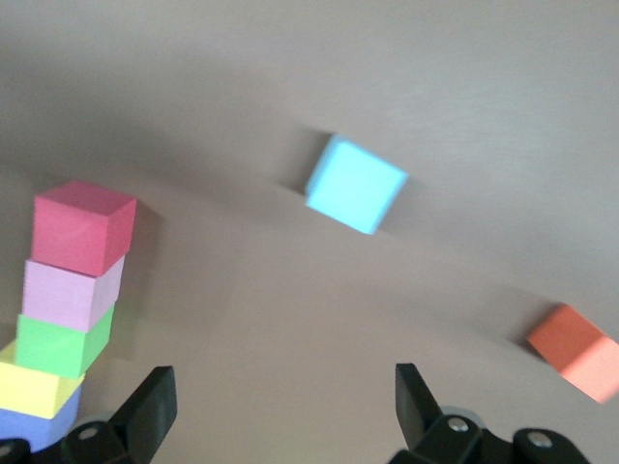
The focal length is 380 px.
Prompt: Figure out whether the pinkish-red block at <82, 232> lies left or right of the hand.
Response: I'd say left.

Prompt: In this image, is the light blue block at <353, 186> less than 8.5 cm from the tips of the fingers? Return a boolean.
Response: False

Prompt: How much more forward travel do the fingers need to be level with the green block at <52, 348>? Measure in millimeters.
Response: 186 mm along the approach axis.

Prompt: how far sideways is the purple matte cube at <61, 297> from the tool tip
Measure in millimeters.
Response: 212 mm to the left, more or less.

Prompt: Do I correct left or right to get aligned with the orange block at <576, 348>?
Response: Right.

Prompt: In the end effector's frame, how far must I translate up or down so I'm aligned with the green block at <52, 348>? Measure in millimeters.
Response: The gripper's vertical error to the green block at <52, 348>, expressed in its own frame, is 72 mm down.

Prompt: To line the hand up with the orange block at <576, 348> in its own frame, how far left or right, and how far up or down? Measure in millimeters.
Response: Shift 281 mm to the right and 81 mm down.

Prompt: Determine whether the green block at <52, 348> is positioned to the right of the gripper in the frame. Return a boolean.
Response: False

